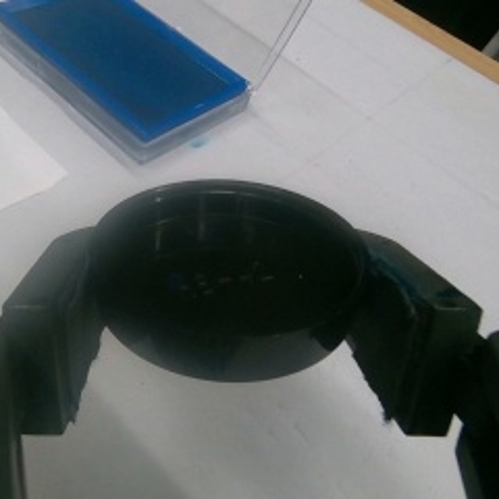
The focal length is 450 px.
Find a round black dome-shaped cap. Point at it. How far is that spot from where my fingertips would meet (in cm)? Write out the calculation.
Where the fingertips would meet: at (219, 275), depth ≈ 11.2 cm
Round black dome-shaped cap: at (229, 260), depth ≈ 10.6 cm
Forward = object depth − fingertip depth = 10.6 − 11.2 = -0.6 cm
Right of the fingertips ≈ 0.2 cm
Down from the fingertips ≈ -0.4 cm
Distance = √(forward² + right² + down²) = √((-0.6)² + 0.2² + (-0.4)²) = 0.7 cm
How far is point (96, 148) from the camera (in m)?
0.227
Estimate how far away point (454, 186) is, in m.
0.271
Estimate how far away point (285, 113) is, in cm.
27.8
